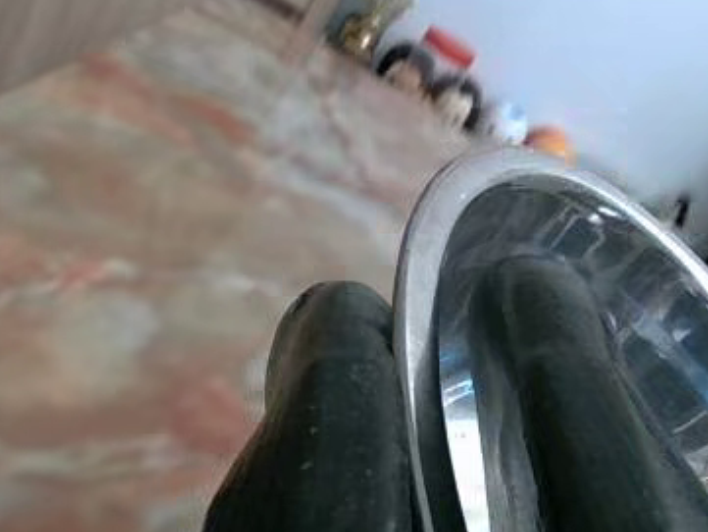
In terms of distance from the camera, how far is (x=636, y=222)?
0.547ft

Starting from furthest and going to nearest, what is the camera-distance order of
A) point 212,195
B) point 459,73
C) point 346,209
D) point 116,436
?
point 459,73
point 346,209
point 212,195
point 116,436

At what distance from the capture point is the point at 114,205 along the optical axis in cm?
38.0

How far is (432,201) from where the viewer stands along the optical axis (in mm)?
113

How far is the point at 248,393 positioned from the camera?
32.1cm

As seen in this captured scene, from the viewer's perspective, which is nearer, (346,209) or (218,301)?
(218,301)

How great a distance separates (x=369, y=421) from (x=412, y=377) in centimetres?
1.4

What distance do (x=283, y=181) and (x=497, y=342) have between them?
431 mm

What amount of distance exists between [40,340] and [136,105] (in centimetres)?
23.7

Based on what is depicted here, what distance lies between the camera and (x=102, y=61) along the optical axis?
0.510 m

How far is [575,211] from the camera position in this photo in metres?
0.157

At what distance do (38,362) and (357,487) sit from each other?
0.239 metres

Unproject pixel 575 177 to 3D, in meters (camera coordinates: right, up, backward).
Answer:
(0.043, 0.017, -0.153)

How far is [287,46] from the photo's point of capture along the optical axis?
0.769 meters

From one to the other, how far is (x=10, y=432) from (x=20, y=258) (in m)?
0.090

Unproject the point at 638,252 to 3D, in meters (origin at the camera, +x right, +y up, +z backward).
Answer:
(0.061, 0.003, -0.171)

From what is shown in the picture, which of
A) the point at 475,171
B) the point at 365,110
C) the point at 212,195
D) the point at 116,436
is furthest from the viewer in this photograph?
the point at 365,110

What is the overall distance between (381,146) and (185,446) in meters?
0.445

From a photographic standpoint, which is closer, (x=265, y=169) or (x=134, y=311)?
(x=134, y=311)

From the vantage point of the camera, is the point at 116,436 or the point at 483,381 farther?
the point at 116,436

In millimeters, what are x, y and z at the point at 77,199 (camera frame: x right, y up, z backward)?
(-125, 30, -367)

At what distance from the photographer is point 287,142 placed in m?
0.570

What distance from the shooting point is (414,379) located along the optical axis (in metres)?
0.081
